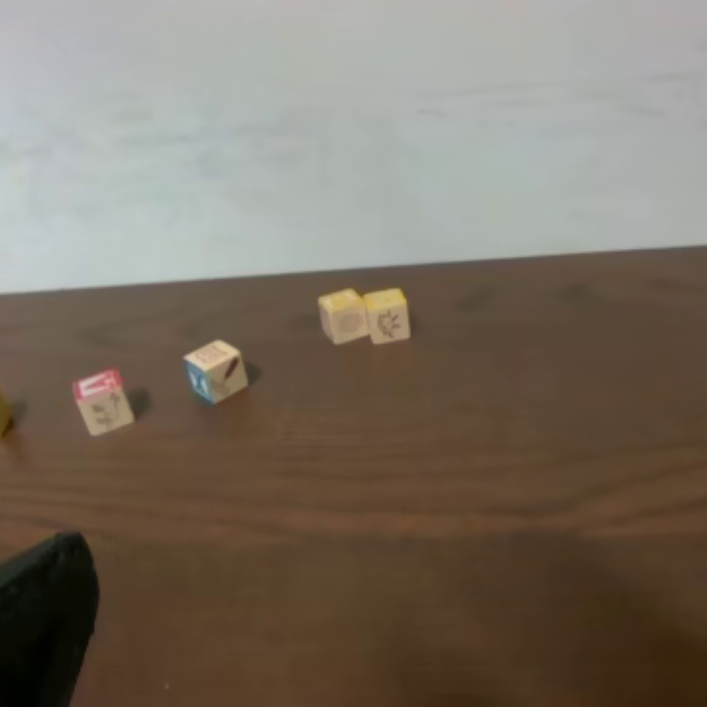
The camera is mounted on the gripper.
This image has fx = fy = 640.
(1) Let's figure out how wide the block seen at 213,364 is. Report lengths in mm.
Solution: ~38 mm
